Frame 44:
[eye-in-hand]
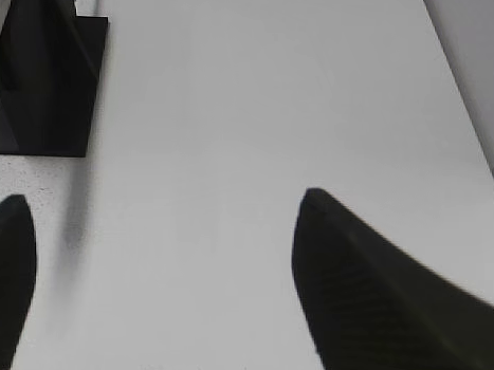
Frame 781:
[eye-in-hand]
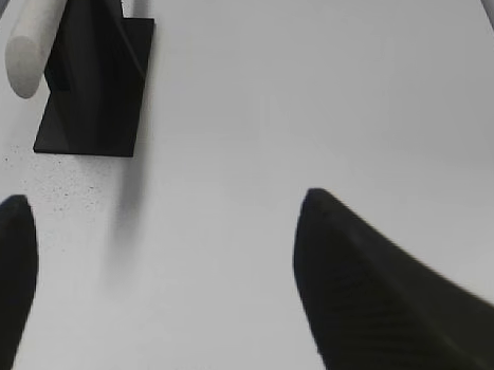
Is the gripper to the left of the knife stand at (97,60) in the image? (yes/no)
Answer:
no
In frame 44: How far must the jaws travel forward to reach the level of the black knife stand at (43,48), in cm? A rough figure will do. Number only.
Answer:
26
